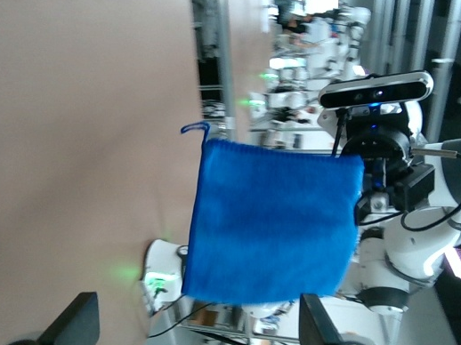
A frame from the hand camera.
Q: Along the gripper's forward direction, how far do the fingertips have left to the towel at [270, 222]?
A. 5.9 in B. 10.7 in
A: A. 5.9 in
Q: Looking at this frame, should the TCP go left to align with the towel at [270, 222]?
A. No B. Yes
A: A. No
